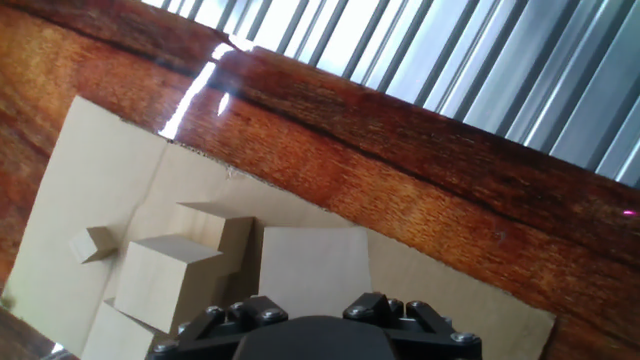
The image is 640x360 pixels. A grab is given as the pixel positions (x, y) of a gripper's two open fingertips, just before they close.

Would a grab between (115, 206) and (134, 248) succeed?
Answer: No

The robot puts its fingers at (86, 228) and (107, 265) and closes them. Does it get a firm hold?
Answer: Yes

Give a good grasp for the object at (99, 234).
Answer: [[97, 268], [98, 218]]

